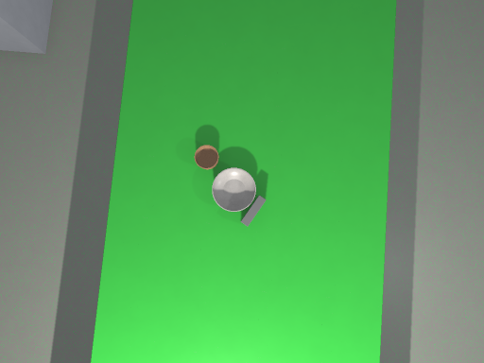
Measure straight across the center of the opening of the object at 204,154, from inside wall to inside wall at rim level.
2.5 inches
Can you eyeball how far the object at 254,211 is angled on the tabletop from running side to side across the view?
55 deg
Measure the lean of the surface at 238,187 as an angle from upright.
89 deg
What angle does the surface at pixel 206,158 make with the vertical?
90 deg
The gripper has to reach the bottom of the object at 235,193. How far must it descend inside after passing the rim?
1.0 inches
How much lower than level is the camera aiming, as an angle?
85 deg
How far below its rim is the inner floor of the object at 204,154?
1.1 inches
